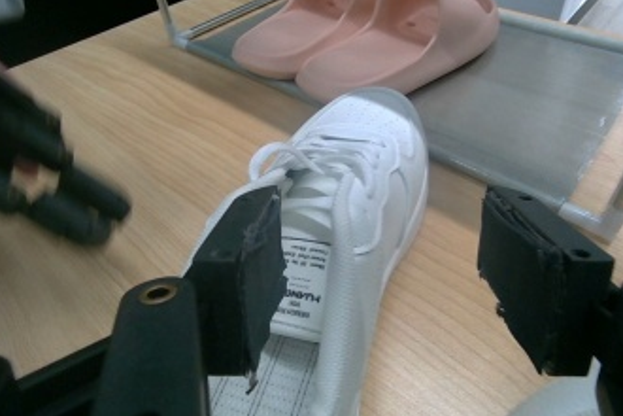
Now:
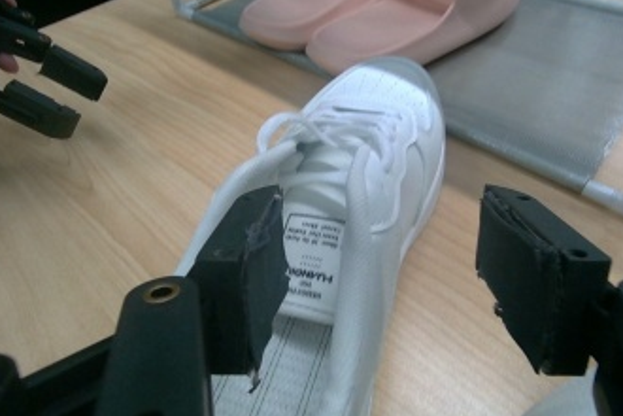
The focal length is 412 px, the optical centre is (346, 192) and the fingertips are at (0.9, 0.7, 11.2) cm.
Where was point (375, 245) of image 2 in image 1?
[359, 266]
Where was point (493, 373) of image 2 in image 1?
[475, 388]
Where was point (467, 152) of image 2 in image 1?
[449, 176]
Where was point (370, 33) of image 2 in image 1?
[357, 63]
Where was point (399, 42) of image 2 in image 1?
[384, 72]
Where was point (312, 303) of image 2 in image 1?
[301, 322]
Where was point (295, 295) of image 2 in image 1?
[285, 315]
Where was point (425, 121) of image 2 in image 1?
[408, 149]
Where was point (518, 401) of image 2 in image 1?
[498, 415]
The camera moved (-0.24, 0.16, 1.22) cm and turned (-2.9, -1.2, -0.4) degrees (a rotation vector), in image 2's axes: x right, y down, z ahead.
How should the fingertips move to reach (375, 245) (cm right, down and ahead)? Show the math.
Same point in image 1: (359, 266)
Lens distortion: small
Without the rotation = (359, 266) rotated by (2.9, 1.2, 0.4) degrees = (367, 245)
Disparity in x = 367 − 375 = -8 px, too small to triangulate
Depth ≈ 15.6 cm
Right of the camera = (x − centre x) × depth / focal length = (375 − 346) × 15.6 / 412 = 1.1 cm
Down from the camera = (y − centre y) × depth / focal length = (245 − 192) × 15.6 / 412 = 2.0 cm
Offset = (right, down, depth) − fingertips = (1.1, 2.0, 15.6) − (0.9, 0.7, 11.2) = (0.2, 1.3, 4.4) cm
Would closing now pinch that exact spot? no
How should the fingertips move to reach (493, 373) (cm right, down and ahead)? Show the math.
Same point in image 1: (475, 388)
Lens distortion: small
Without the rotation = (475, 388) rotated by (2.9, 1.2, 0.4) degrees = (480, 365)
Disparity in x = 480 − 493 = -13 px
Pixels from centre = 480 − 346 = 134 px
Depth = (focal length × move right − pixels from centre × move ahead) / disparity = (412 × (-0.24) − 134 × 1.22) / (-13) = (-98.88 − 163.48) / (-13) = -262.36 / (-13) = 20.2 cm
Right of the camera ≈ 7.3 cm
Down from the camera ≈ 9.0 cm
Offset = (right, down, depth) − fingertips = (7.3, 9.0, 20.2) − (0.9, 0.7, 11.2) = (6.4, 8.3, 9.0) cm
Would closing now pinch that exact spot? no
